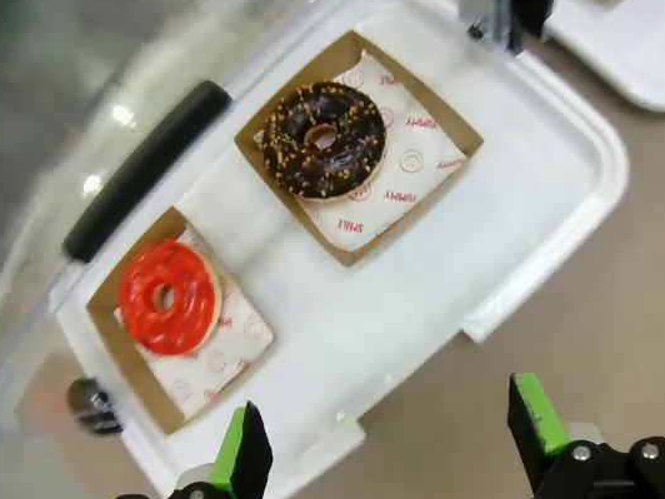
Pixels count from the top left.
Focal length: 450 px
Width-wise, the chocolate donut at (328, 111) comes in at 4 inches.
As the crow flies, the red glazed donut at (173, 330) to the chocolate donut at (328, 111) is 8 inches.
